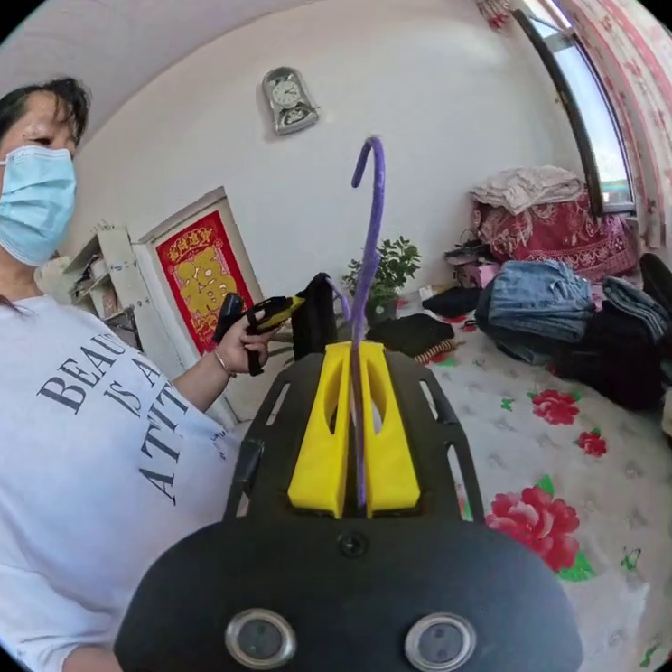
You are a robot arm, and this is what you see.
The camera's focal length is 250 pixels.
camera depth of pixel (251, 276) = 1.7 m
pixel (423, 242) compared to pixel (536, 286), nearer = pixel (536, 286)
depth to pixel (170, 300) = 1.7 m
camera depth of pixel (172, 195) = 1.5 m
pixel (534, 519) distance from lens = 0.3 m
